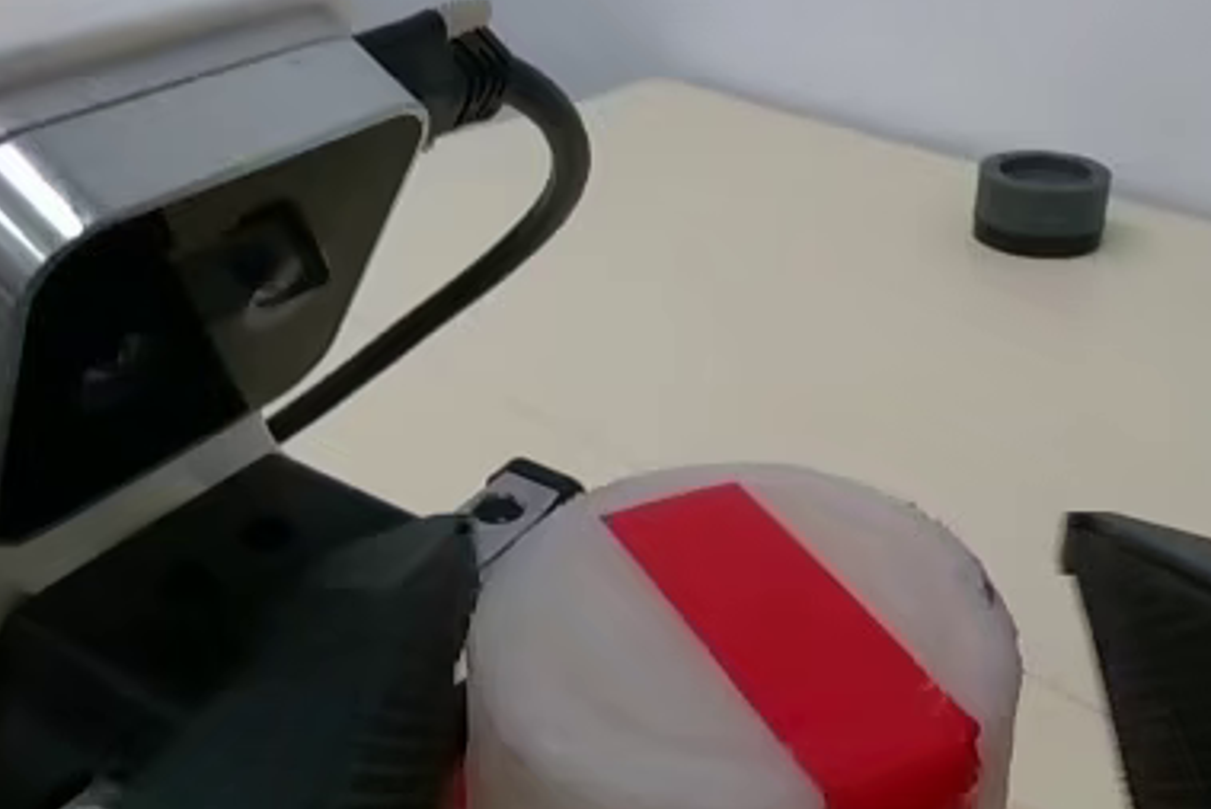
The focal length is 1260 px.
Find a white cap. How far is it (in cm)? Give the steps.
Location: (746, 673)
Edges: (471, 743), (1008, 758)
Size in the image = √((1008 - 471)² + (758 - 743)²) = 537 px
Real size ≈ 3.7 cm
Distance from the camera = focal length × real size / size in the image = 1260 × 3.7 / 537 = 8.7 cm
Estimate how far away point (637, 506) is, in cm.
10.6
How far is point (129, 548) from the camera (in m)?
0.140
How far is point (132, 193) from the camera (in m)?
0.093
